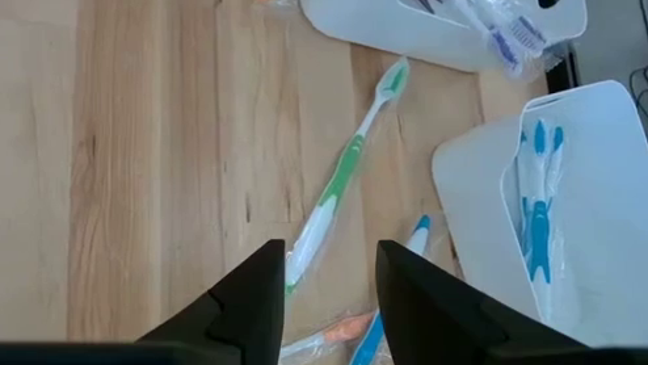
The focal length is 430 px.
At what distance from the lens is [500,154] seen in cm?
27.1

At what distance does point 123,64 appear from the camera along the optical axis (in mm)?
225

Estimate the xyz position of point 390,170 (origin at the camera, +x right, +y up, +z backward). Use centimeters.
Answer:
(4.6, 0.9, -30.7)

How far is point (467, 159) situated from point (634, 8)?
2959mm

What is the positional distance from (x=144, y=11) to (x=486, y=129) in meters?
0.223

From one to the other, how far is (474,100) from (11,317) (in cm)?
34.8

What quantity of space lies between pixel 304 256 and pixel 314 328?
4.4 cm

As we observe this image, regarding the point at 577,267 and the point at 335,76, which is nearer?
the point at 335,76

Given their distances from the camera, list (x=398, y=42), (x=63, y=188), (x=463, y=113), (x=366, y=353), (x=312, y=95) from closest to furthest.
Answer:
(x=63, y=188) → (x=366, y=353) → (x=312, y=95) → (x=398, y=42) → (x=463, y=113)

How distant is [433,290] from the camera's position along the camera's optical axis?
0.254ft

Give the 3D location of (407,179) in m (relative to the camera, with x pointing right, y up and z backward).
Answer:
(0.059, 0.002, -0.314)

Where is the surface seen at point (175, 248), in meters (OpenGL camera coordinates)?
(-0.080, -0.035, -0.222)

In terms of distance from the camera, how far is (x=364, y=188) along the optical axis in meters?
0.292

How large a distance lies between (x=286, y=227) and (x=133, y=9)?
153mm

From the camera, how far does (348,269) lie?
0.275 m

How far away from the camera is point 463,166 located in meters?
0.299

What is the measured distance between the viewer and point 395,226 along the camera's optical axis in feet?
0.986

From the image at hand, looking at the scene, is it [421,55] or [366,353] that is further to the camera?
[421,55]

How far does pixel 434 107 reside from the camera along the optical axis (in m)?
0.341

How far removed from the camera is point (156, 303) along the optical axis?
0.698 feet

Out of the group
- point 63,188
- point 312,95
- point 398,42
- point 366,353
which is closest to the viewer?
point 63,188

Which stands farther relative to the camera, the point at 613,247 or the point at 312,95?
the point at 613,247

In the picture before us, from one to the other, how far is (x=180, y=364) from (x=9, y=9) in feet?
0.796
